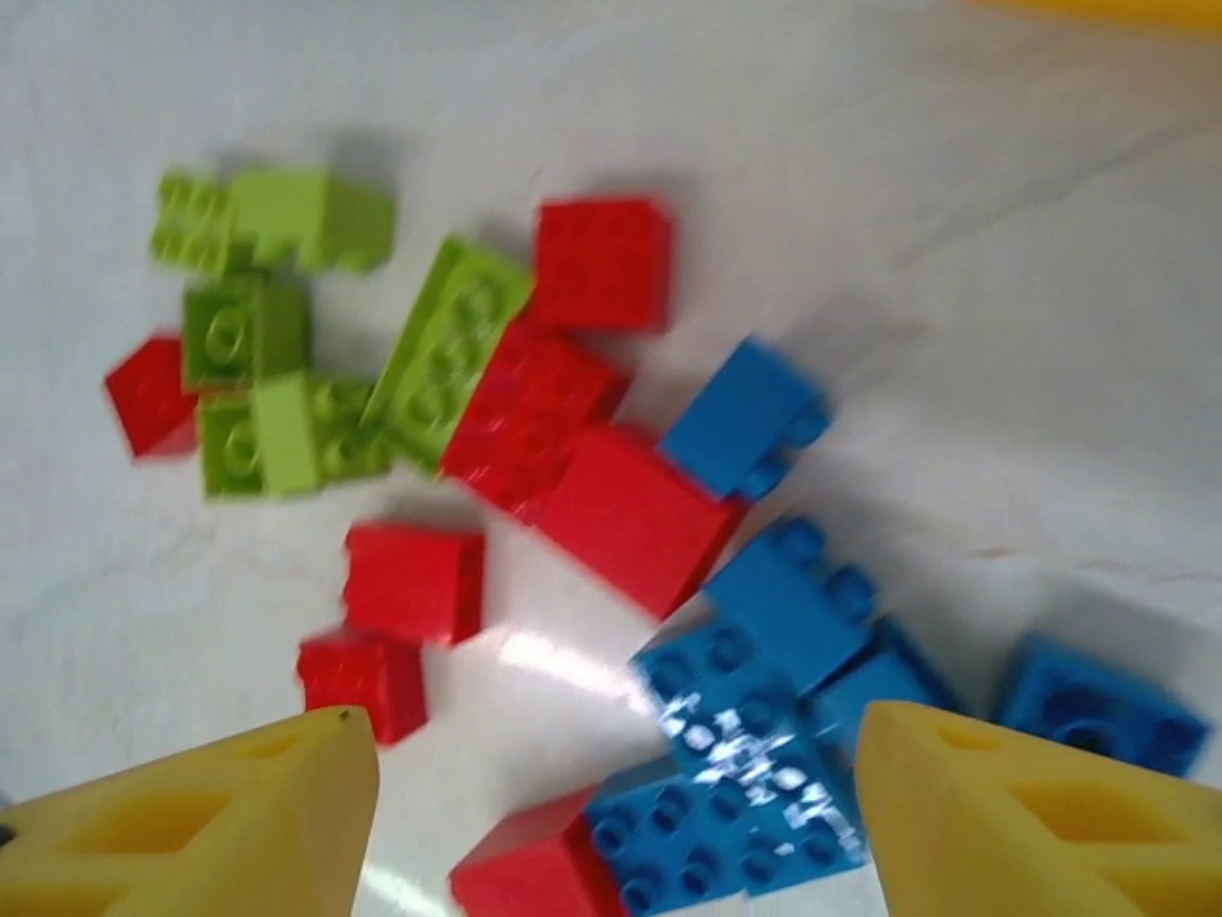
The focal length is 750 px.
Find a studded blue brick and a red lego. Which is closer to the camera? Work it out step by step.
Studded blue brick: pixel (757, 411), depth ~ 16.0 cm
Red lego: pixel (600, 247), depth ~ 18.4 cm
Compare the depths: 16.0 < 18.4
Closer to the camera: studded blue brick
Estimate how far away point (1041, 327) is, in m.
0.167
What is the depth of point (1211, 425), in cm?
15.6
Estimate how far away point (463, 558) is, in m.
0.211
